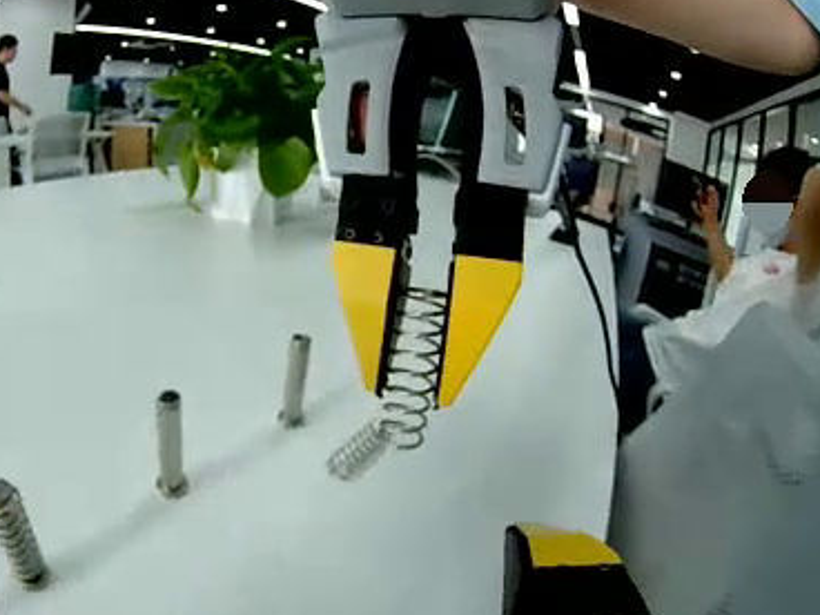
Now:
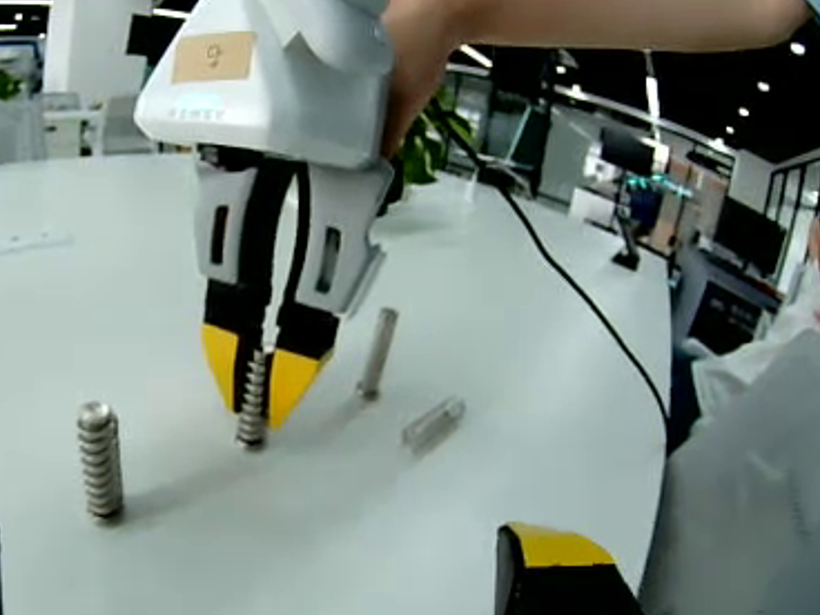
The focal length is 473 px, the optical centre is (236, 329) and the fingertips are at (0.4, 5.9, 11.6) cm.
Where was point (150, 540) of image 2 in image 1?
[82, 596]
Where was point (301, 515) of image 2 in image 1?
[233, 555]
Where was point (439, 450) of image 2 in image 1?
[372, 470]
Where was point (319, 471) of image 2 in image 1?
[247, 508]
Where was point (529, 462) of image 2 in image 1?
[475, 468]
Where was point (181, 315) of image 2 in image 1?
[106, 354]
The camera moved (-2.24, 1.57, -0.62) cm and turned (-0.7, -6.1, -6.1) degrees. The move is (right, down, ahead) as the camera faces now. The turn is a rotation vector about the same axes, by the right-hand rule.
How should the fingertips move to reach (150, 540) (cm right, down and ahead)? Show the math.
Match in image 1: (82, 596)
Lens distortion: too large to triangulate
Depth ≈ 18.0 cm
Right of the camera ≈ -3.6 cm
Down from the camera ≈ 8.8 cm
From the fingertips = (right, down, depth) - fingertips = (-3.6, 8.8, 18.0) - (0.4, 5.9, 11.6) = (-4.0, 2.9, 6.4) cm
Would closing now pinch that exact spot? no
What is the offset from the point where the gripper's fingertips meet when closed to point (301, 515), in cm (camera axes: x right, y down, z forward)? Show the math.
Match in image 1: (233, 555)
Lens distortion: too large to triangulate
Depth ≈ 20.1 cm
Right of the camera ≈ 3.0 cm
Down from the camera ≈ 8.5 cm
From the fingertips = (right, down, depth) - fingertips = (3.0, 8.5, 20.1) - (0.4, 5.9, 11.6) = (2.6, 2.6, 8.5) cm
Would closing now pinch that exact spot? no
